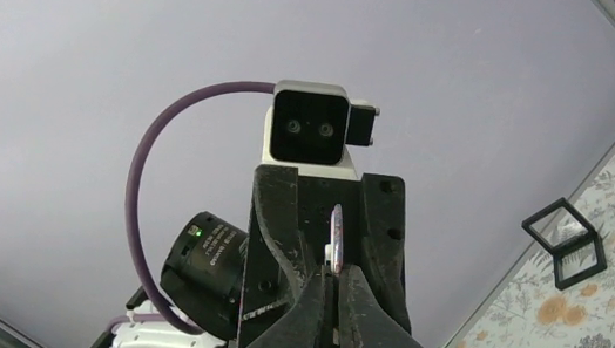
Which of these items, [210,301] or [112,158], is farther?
[112,158]

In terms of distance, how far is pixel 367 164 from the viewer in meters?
0.821

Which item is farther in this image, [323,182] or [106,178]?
[106,178]

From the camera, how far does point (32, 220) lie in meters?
0.767

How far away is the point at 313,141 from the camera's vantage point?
0.287 meters

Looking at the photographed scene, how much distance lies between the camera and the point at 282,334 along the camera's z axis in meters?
0.093

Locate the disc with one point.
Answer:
(336, 236)

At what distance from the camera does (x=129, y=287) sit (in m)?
0.789

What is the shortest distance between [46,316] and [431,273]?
0.613m

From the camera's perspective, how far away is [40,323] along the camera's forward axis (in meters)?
0.777

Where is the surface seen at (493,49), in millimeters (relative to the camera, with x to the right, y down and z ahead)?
(306, -204, 832)

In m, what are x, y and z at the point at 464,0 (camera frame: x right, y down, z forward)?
(0.252, -0.278, 0.821)

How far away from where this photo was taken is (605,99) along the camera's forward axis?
86.2cm

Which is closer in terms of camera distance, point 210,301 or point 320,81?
point 210,301

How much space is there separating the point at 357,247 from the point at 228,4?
630mm

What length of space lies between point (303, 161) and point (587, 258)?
52.6cm

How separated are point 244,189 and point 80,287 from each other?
29.0 centimetres

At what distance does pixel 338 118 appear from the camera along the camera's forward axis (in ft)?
0.926
